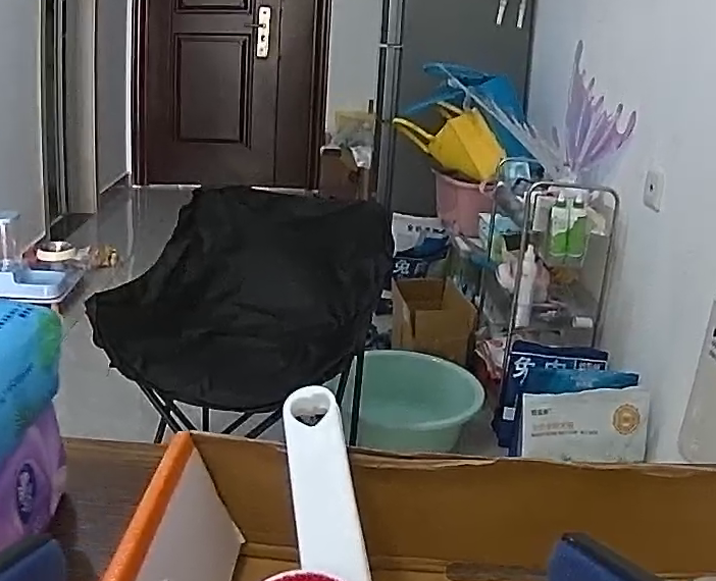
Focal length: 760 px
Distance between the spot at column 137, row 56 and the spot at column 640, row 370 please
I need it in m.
roughly 3.62 m
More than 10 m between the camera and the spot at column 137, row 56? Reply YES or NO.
NO
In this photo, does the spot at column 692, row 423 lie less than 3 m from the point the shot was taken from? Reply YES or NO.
YES
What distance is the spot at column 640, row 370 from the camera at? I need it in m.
It's 1.68 m away.
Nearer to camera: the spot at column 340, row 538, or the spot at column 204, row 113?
The spot at column 340, row 538 is the nearer one.
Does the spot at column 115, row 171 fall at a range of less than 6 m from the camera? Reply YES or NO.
YES
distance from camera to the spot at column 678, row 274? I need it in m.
About 1.54 m.
